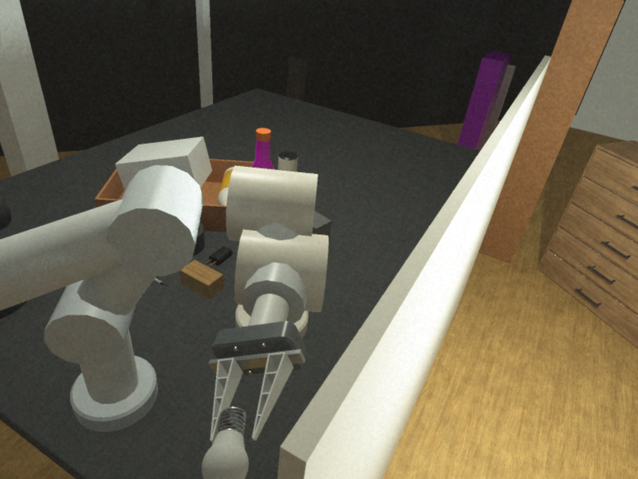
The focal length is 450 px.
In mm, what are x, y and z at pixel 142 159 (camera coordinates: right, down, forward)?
(-432, -196, 1099)

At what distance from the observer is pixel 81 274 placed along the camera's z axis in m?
0.504

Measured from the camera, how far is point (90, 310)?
0.561 meters

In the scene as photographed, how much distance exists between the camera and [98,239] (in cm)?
49.4

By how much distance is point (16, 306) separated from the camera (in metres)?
0.848

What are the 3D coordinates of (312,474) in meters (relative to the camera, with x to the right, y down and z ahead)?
(-0.005, 0.167, 0.320)

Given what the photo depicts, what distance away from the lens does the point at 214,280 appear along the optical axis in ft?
3.031

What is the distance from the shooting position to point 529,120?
6.990 ft

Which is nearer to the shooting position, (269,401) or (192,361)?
(269,401)

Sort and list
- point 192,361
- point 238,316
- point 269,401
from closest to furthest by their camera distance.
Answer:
1. point 269,401
2. point 192,361
3. point 238,316

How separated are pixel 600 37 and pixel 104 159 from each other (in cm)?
197.9

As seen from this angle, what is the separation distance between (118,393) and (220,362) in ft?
0.896

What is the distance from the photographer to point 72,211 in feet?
3.754

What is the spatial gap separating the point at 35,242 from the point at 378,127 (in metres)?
1.559

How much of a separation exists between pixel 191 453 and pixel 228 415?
28.7 centimetres

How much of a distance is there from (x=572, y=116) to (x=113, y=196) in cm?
194.7

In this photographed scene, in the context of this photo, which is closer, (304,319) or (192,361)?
(192,361)

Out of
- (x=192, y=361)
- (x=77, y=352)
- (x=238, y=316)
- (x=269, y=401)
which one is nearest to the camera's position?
(x=269, y=401)

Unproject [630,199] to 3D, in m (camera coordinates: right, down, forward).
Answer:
(1.378, -0.178, 1.986)

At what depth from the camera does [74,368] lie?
76.5cm

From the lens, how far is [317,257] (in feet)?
1.914

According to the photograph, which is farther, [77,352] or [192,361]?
[192,361]

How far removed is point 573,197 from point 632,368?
0.820 metres
